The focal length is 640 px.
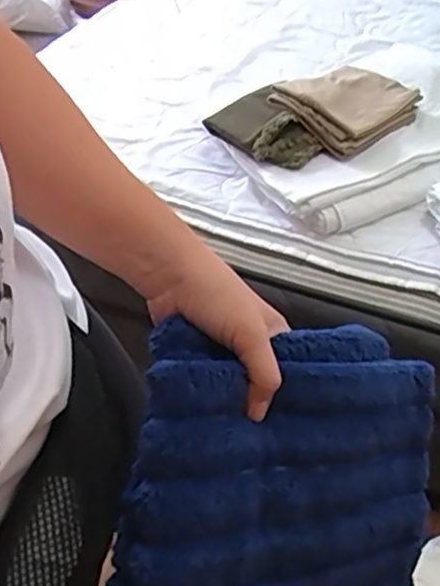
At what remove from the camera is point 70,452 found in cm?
46.8

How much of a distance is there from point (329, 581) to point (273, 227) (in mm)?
640

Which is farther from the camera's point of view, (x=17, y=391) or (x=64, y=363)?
(x=64, y=363)

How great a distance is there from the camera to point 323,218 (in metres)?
0.939

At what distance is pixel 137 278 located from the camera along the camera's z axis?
0.388 m

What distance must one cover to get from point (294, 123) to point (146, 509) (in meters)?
0.801

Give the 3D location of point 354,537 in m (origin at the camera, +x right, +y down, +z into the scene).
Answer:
(0.087, 0.157, 0.413)

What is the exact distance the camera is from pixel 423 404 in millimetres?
454

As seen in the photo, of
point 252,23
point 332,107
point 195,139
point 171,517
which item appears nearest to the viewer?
point 171,517

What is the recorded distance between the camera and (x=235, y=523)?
0.353m

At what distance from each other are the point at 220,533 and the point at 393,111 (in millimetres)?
890

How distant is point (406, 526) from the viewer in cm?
44.6

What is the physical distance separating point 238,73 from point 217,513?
3.690ft

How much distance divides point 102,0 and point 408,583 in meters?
2.334

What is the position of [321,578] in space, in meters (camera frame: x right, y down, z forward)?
(0.064, 0.178, 0.403)

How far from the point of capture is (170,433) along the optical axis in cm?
33.5

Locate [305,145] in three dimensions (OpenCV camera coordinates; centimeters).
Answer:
(13.7, -23.8, 100.9)

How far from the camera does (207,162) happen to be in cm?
110.3

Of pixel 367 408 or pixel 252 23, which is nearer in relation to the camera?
pixel 367 408

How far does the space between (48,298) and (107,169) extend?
0.087 meters

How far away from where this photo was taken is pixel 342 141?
3.263 ft

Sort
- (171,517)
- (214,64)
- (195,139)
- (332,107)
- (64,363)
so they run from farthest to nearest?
(214,64)
(195,139)
(332,107)
(64,363)
(171,517)

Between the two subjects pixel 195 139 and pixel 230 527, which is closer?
pixel 230 527
